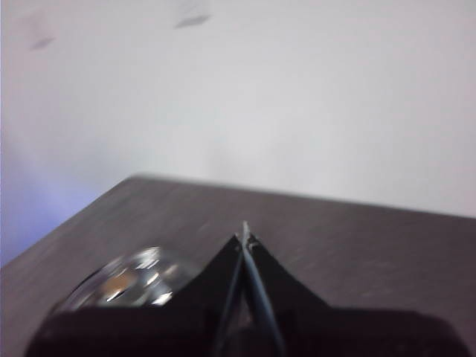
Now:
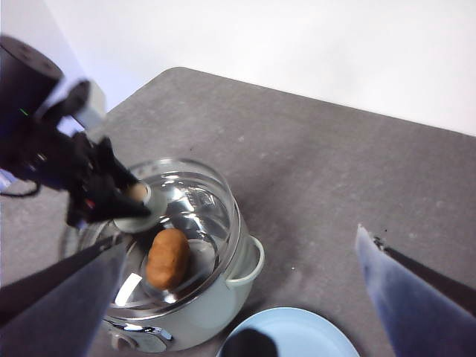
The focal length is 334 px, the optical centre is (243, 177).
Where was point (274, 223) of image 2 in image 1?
hidden
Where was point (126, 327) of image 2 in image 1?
out of view
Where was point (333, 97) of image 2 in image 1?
[280, 187]
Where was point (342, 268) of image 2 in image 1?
hidden
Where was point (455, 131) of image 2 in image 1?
[383, 205]
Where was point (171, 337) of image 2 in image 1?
out of view
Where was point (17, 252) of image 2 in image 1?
out of view
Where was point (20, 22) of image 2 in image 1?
out of view
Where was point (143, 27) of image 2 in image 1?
[107, 141]
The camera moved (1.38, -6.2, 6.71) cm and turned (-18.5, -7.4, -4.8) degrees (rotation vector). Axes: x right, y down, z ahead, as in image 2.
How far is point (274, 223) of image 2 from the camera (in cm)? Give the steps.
In image 1: hidden, so can't triangulate
Estimated depth ≈ 60.8 cm
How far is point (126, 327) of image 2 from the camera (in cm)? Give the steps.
In image 1: out of view, so can't triangulate
Estimated depth ≈ 40.4 cm
